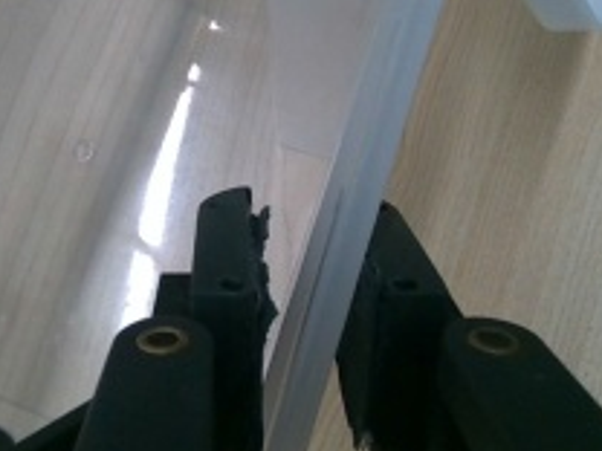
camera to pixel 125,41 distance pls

17.8 centimetres.

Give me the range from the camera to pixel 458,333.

7.5 centimetres.

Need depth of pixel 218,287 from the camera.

7.8 centimetres.

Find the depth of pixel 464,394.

6.8 centimetres.

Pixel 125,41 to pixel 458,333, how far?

14.0 centimetres.

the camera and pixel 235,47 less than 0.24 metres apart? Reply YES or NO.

YES.

